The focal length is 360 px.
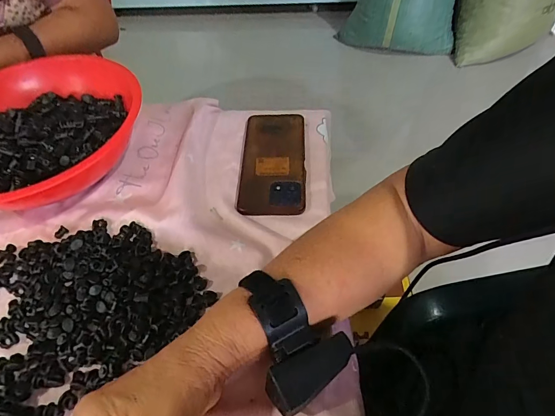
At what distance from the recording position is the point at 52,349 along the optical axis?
0.998ft

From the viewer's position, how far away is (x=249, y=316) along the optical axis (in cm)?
26.2

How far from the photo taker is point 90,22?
1.979 feet

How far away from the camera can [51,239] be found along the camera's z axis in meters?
0.382

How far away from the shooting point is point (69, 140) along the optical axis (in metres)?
0.413

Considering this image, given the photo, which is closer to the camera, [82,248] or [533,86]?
[533,86]

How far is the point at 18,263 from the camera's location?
363 mm

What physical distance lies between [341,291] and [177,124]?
0.334 meters

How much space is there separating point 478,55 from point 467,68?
0.067m

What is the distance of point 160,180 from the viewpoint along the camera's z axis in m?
0.431

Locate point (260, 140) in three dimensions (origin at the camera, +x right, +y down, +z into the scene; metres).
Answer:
(-0.022, -0.085, 0.451)

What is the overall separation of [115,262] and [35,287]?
0.080 meters

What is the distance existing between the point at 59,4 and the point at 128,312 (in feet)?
1.787

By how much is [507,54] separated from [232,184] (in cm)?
152.2

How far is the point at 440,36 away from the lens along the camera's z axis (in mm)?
1414

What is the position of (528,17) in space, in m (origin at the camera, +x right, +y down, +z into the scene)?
(0.868, -0.658, 1.265)

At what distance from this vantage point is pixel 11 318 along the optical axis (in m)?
0.325

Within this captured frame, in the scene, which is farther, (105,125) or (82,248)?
(105,125)

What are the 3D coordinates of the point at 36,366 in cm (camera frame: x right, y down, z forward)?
(-20.7, 13.5, 30.0)

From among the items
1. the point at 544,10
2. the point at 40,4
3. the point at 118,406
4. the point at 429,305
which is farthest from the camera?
the point at 544,10

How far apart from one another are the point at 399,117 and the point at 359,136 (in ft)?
0.612

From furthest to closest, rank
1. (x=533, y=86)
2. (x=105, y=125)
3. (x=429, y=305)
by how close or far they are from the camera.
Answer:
(x=105, y=125) > (x=429, y=305) > (x=533, y=86)

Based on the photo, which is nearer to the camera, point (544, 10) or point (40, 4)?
point (40, 4)
